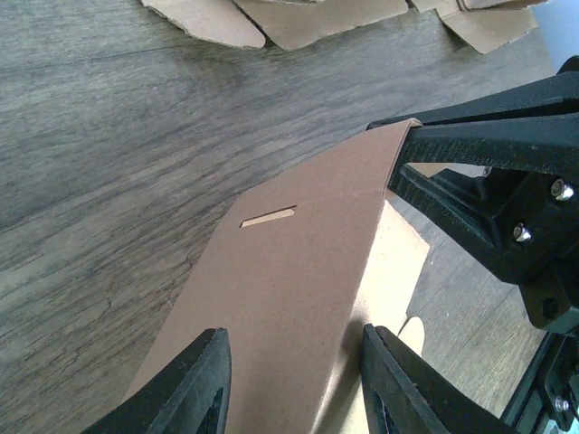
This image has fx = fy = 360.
[request] How far is the paper box at <310, 259> in front of your fingers, counting only the direction they point, in cm?
[reply] 2.8
[request] Which horizontal and vertical shift centers the end effector on the paper box at <310, 259>, in cm?
[reply] 0.5 to the right / 1.1 up
